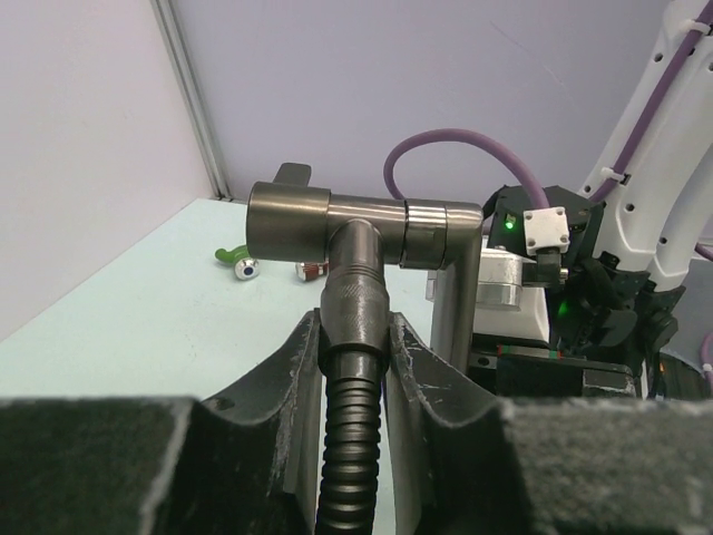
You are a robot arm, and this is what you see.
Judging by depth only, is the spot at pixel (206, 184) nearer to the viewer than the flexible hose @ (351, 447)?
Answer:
No
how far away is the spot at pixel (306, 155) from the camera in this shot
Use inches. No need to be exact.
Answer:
34in
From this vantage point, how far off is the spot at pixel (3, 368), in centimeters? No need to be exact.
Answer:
59cm
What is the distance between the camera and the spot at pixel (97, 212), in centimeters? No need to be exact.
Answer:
73cm
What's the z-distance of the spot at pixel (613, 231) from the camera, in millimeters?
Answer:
303mm
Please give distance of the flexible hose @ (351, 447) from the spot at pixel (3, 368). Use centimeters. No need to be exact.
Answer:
68cm
